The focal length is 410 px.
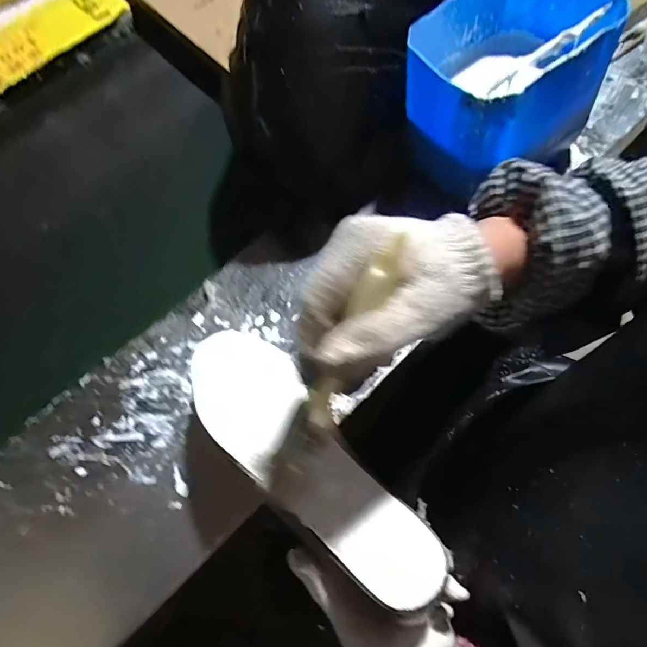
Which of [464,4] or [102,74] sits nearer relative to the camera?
[464,4]

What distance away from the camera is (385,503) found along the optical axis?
0.826ft

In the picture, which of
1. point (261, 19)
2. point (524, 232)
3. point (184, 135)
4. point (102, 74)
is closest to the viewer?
point (524, 232)

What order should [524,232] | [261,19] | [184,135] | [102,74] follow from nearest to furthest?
[524,232]
[261,19]
[184,135]
[102,74]

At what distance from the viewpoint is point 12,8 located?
76.4cm

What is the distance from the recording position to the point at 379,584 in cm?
21.8

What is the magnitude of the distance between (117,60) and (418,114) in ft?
1.661

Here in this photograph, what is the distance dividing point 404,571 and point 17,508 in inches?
13.67

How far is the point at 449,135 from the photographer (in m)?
0.397

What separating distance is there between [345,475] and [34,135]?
0.676 metres

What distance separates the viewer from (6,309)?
2.324 ft

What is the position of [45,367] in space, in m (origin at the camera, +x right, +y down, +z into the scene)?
(-0.443, 0.083, 0.732)

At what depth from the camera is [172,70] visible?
66.2 centimetres

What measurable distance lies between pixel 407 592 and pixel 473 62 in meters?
0.527

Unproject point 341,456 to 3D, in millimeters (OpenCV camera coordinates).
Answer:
(14, 94, 273)

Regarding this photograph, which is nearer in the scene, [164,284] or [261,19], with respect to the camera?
[261,19]

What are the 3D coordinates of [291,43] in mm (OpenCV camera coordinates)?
(-21, -235, 402)

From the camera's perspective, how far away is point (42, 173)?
676 mm

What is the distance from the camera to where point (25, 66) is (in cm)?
69.2

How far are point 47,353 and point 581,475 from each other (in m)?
0.787

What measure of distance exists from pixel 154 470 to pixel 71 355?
0.461m

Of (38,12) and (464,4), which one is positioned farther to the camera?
(38,12)

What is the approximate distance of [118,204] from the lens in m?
0.688
